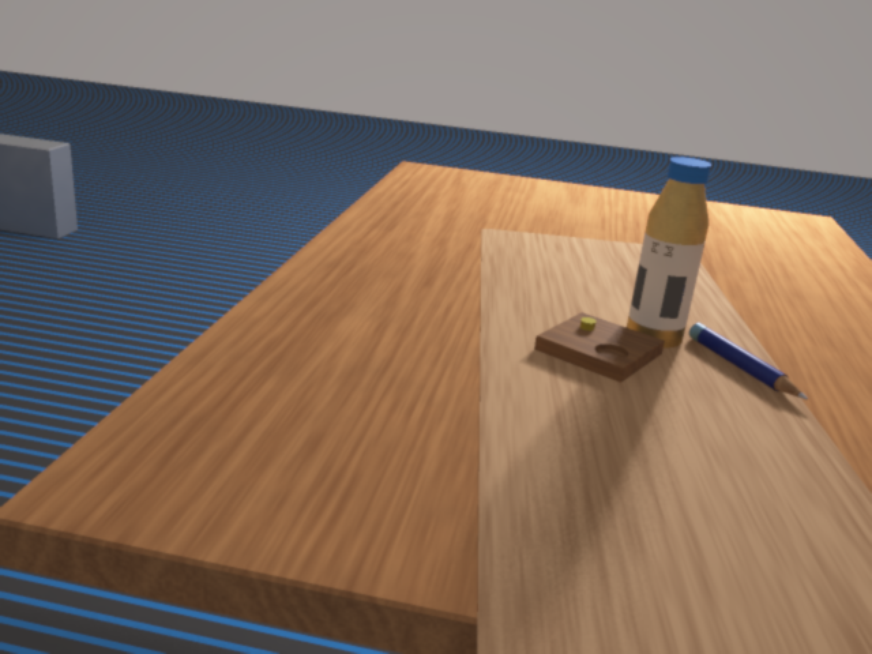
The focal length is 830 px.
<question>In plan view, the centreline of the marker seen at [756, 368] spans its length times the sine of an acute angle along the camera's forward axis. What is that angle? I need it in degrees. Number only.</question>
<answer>66</answer>
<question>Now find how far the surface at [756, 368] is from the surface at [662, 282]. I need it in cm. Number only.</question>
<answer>9.3</answer>
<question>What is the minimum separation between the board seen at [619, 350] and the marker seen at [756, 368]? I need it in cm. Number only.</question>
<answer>4.0</answer>
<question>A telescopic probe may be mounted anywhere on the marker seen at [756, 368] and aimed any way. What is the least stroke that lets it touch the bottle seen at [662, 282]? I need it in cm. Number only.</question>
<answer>0.4</answer>
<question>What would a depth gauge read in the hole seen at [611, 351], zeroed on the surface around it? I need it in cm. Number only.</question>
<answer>0.4</answer>
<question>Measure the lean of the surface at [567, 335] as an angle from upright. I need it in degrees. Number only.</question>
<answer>90</answer>
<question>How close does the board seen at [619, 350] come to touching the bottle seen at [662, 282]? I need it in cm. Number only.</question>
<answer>0.6</answer>
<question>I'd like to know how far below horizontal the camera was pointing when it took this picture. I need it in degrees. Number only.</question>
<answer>24</answer>
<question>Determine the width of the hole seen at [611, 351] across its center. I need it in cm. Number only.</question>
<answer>2.5</answer>
